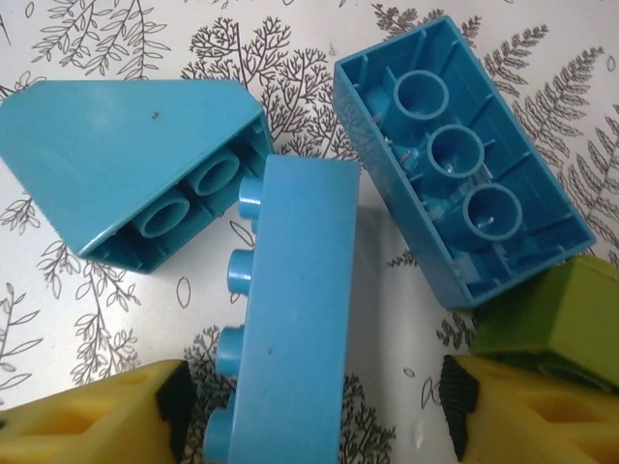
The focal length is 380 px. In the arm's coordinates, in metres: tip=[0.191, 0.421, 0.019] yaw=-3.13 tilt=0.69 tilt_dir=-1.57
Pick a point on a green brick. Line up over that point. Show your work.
Green brick: at (556, 319)
Going straight down, the gripper lands at: (317, 375)
Offset right in the picture ≈ 0.044 m
Offset up in the picture ≈ 0.012 m
Picture right, in the arm's axes = (cos(yaw), sin(yaw)) = (cos(-3.13), sin(-3.13)) = (-1.000, -0.012)
Picture up, in the arm's axes = (-sin(yaw), cos(yaw)) = (0.012, -1.000)
Move = offset right × picture right + offset up × picture up = 0.044 × (-1.000, -0.012) + 0.012 × (0.012, -1.000) = (-0.044, -0.013) m
New position = tip + move = (0.191, 0.421) + (-0.044, -0.013) = (0.147, 0.408) m
Length of the move = √((-0.044)² + (-0.013)²) = 0.046 m
Lined up before the move (within 0.02 m)? 0.046 ≥ 0.02, so no
